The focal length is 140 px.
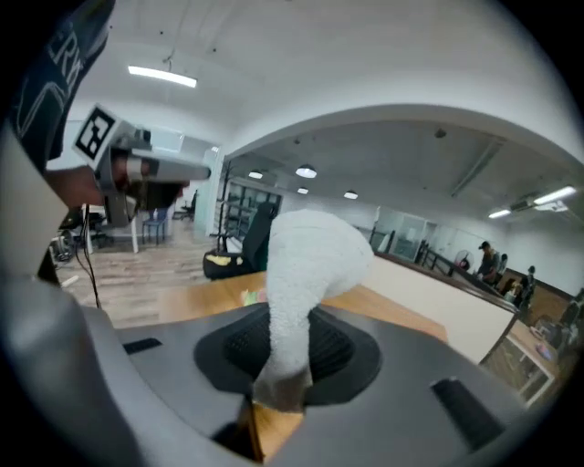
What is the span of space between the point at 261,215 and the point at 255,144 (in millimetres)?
1559

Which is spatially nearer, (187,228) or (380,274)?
(380,274)

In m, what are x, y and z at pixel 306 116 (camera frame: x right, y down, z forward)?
(0.159, -1.364, 1.324)

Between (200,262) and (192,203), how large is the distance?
3189mm

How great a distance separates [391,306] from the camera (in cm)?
70.6

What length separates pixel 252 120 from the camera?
2307 mm

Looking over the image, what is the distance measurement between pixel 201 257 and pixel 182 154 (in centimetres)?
268.3

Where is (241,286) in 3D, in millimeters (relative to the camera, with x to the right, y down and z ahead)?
(-249, 263, 624)

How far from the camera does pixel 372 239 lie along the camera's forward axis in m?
6.699

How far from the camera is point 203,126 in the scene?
250.5 cm

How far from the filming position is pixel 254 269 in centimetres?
144.0

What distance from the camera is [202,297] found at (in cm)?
47.1

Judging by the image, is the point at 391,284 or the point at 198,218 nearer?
the point at 391,284

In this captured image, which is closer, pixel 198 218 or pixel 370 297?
pixel 370 297

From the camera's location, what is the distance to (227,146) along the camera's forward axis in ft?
9.862

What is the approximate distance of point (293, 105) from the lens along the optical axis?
150.7cm

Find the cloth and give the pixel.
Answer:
[301, 274]

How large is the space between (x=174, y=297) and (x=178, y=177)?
0.516m
